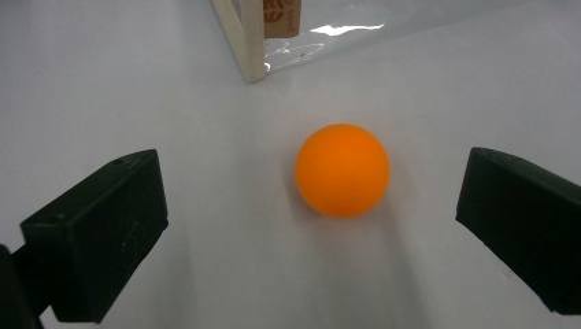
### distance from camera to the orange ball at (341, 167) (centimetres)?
Around 11.6 centimetres.

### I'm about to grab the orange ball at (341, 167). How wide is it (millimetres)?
About 38 millimetres across.

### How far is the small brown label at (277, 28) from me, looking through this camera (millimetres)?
Approximately 141 millimetres.

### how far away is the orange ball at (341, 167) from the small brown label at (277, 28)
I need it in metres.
About 0.075 metres, straight-line.

